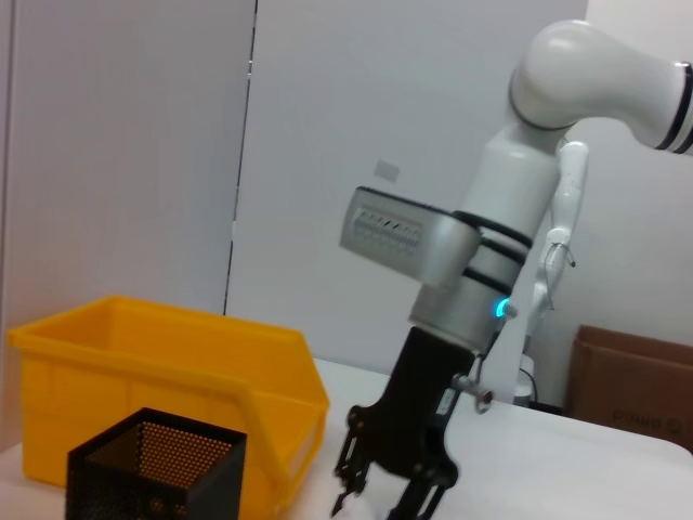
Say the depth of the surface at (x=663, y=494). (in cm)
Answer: Approx. 63.1 cm
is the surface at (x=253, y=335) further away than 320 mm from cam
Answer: Yes
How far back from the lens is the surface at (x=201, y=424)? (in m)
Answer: Approx. 0.401 m
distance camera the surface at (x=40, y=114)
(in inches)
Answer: Approx. 21.1 in
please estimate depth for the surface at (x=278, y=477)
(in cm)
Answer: Approx. 45.2 cm
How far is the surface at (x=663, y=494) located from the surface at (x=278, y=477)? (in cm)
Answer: Approx. 39.8 cm
